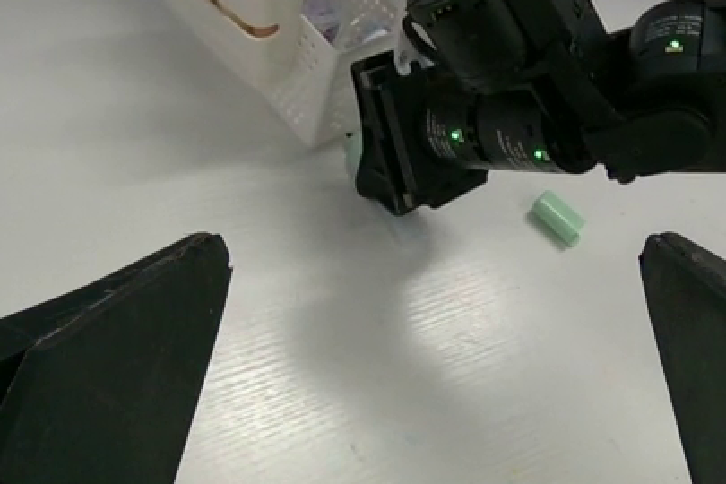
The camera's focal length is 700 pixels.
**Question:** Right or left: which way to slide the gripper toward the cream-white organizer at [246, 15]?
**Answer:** Left.

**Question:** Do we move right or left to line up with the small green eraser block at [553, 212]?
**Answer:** Looks like right.

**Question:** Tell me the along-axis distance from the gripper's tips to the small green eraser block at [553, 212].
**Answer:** 0.233 metres ahead.

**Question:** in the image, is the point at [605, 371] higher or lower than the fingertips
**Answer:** In the image, the point at [605, 371] appears lower than the fingertips.

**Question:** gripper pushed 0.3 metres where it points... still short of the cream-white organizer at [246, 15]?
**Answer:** no

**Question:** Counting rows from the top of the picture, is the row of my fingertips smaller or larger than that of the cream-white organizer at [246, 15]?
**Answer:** The row number is larger for the fingertips.

